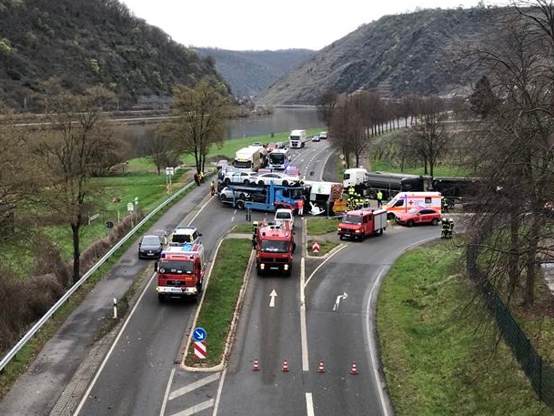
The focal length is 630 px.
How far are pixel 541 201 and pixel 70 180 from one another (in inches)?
963

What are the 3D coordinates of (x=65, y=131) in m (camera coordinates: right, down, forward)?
(-12.12, -4.37, 35.71)

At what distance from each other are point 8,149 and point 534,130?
20661mm

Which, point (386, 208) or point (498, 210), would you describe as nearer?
point (498, 210)

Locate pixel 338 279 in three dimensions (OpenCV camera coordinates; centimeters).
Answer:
(344, 395, 3484)

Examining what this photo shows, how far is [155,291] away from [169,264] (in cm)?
334

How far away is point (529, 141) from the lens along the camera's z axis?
19.6 metres

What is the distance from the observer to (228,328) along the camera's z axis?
27720mm

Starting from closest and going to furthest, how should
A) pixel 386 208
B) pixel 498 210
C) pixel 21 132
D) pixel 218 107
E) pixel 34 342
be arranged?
pixel 498 210 < pixel 34 342 < pixel 21 132 < pixel 386 208 < pixel 218 107

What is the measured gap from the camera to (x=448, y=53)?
23802mm

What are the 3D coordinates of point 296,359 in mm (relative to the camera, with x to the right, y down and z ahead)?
(751, 5938, 24626)

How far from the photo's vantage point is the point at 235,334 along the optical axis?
2732 centimetres

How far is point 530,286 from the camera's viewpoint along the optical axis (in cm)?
2515

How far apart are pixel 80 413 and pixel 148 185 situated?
5037cm

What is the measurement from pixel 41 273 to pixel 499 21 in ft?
83.7

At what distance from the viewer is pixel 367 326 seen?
28314 millimetres

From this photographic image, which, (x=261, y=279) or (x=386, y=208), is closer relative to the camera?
(x=261, y=279)

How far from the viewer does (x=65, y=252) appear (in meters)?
41.4

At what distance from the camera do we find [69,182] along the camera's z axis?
111ft

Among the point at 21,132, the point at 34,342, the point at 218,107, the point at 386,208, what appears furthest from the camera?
the point at 218,107

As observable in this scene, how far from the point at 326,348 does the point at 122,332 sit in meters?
8.90

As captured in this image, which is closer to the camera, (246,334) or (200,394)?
(200,394)

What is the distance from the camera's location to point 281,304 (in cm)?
3087
